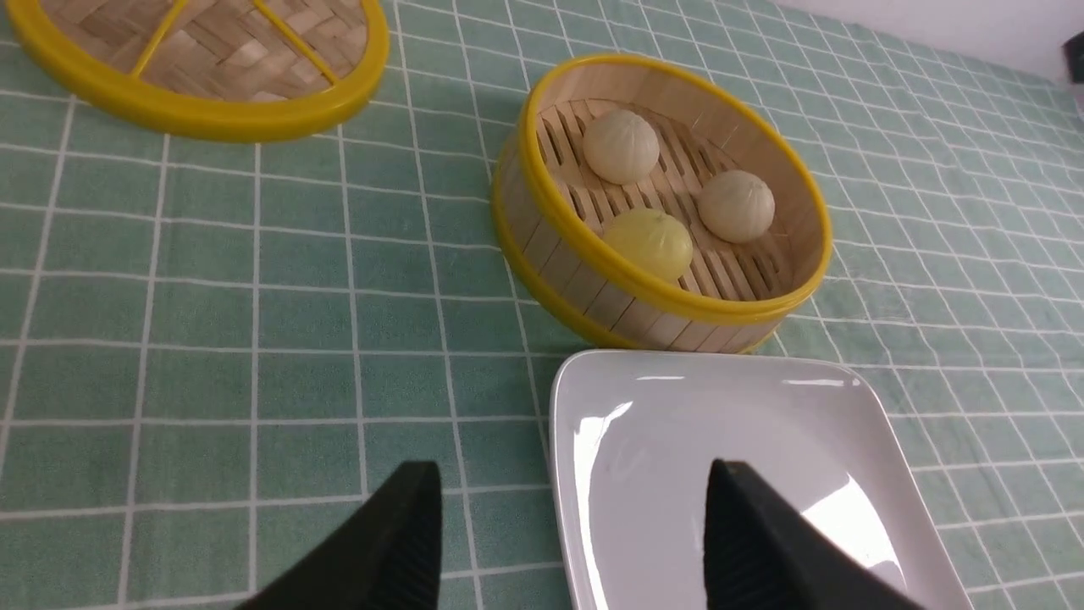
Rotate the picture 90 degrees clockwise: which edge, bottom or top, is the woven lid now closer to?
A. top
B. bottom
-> A.
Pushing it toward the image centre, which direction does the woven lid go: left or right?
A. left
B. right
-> B.
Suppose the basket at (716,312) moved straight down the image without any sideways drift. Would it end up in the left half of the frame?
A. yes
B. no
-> B.
